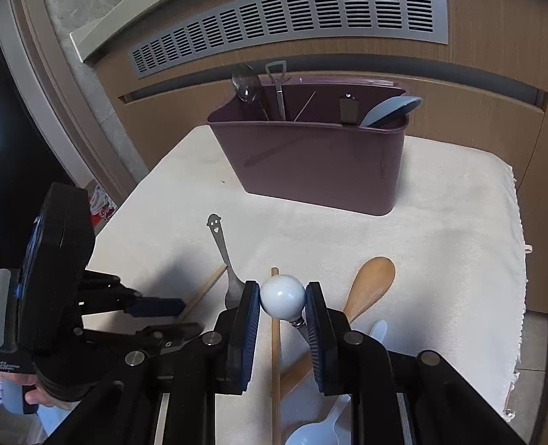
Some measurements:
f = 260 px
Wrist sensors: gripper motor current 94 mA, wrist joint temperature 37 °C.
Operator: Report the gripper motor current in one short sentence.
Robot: The gripper motor current is 94 mA.
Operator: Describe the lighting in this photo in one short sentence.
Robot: The scene is evenly lit, with soft shadows on the cloth.
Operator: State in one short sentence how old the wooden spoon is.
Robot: I can't tell the wooden spoon's age from a photo.
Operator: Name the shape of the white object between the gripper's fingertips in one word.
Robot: Round
Operator: How far does the dark purple plastic utensil holder at <313, 164> lie from the point of view of this shot?
Robot: 22.6 centimeters
